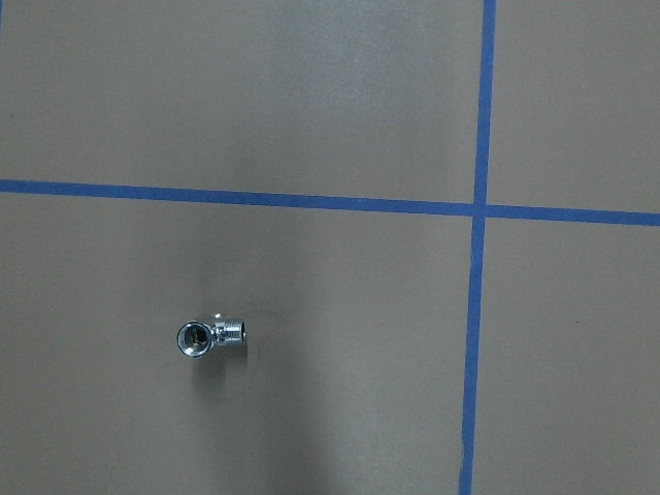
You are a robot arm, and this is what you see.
Input: From where this photo was taken, how far away is point (375, 462), in centimeters? Reply in plain English.
Output: The depth of point (375, 462) is 37.8 centimetres.
Input: From where this photo was taken, how far away is point (636, 47), in centimeters? Reply in plain English.
Output: The depth of point (636, 47) is 38.1 centimetres.
Input: From where this photo was taken, how far away is point (309, 322), in centimeters? Reply in plain English.
Output: The depth of point (309, 322) is 38.1 centimetres.
